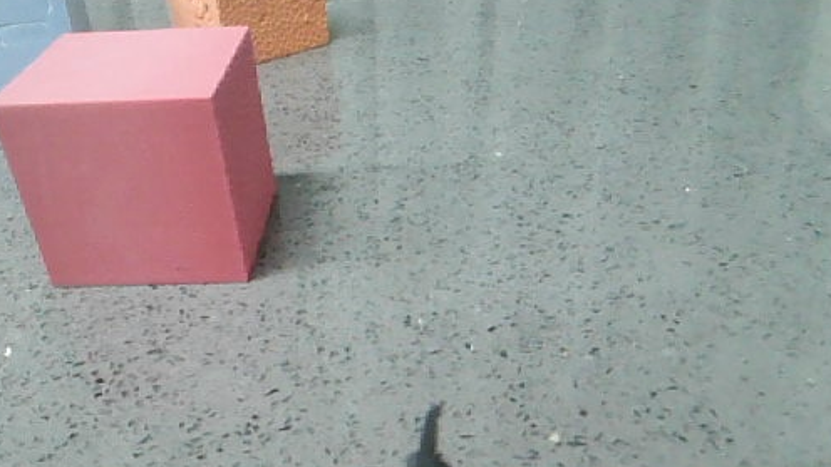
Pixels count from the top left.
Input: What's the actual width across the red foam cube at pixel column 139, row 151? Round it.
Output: 8 centimetres, roughly.
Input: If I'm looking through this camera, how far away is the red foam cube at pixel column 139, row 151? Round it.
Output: The depth is 23 centimetres.
